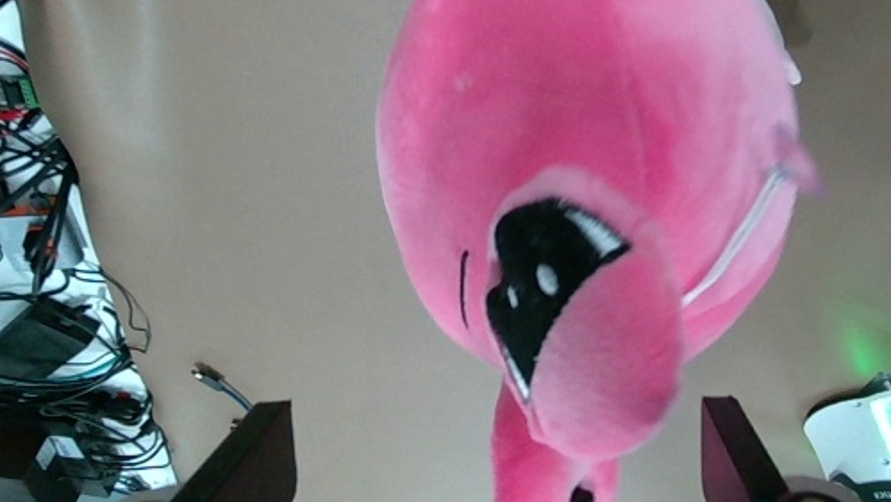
Find the gripper-frame vertical offset from the pointing axis to the pink toy. [inches] Positive means down.
Answer: -2.2
Which way to the pink toy from the tool tip, left or right?
Answer: right
What forward distance along the approach axis separates the fingertips from the pink toy, in inches?
Answer: 1.7
